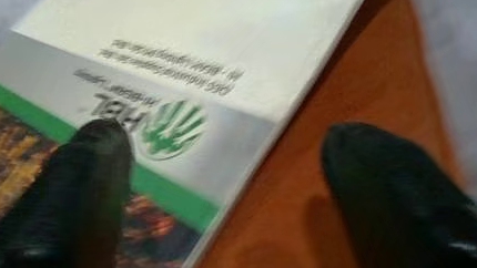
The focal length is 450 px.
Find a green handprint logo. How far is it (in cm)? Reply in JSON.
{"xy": [173, 127], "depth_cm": 16.3}
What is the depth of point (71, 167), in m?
0.079
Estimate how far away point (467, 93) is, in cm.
26.0
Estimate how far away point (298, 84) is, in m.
0.150
